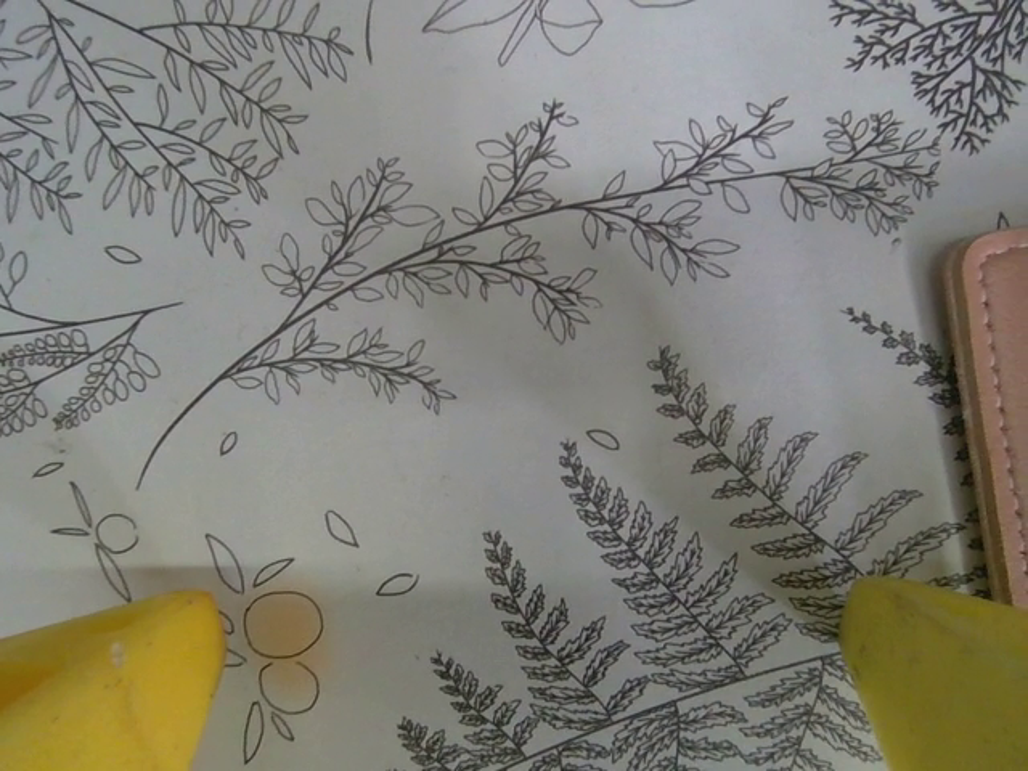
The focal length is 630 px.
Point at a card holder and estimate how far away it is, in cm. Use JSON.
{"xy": [987, 272], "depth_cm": 8.8}
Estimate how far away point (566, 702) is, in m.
0.097
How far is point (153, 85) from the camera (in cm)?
9.6
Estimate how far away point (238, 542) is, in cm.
9.8
